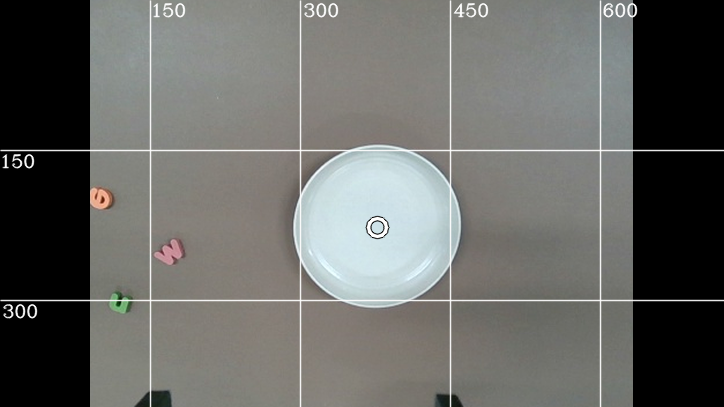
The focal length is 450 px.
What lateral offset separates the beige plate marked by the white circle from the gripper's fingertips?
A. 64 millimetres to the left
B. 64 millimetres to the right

B.

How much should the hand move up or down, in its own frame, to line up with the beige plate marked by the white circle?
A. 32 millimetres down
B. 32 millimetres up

B.

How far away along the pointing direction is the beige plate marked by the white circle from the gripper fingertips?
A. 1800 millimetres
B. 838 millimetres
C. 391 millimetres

C.

